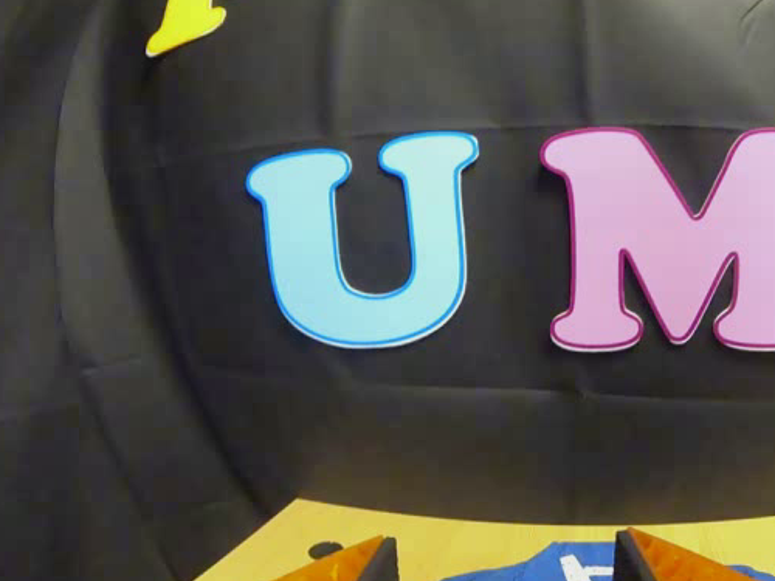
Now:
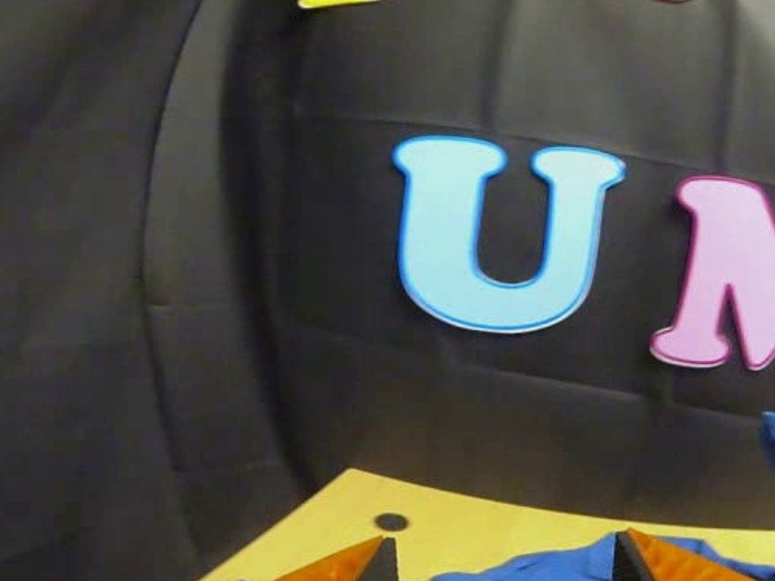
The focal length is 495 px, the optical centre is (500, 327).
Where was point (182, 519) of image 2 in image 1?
[161, 560]
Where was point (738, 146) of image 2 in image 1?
[603, 90]
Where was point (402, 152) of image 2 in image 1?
[253, 179]
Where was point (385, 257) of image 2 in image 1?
[264, 288]
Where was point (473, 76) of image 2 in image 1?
[308, 83]
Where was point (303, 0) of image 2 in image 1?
[149, 49]
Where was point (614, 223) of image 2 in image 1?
[480, 206]
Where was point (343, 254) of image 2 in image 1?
[229, 291]
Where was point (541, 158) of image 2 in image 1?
[388, 153]
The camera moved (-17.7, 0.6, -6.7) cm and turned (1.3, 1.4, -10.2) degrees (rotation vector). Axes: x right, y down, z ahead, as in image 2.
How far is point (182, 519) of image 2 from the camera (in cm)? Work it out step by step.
In image 1: (161, 560)
Lens distortion: too large to triangulate
Estimated depth ≈ 78.8 cm
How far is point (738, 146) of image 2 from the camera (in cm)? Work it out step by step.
In image 1: (603, 90)
Lens distortion: too large to triangulate
Estimated depth ≈ 62.1 cm
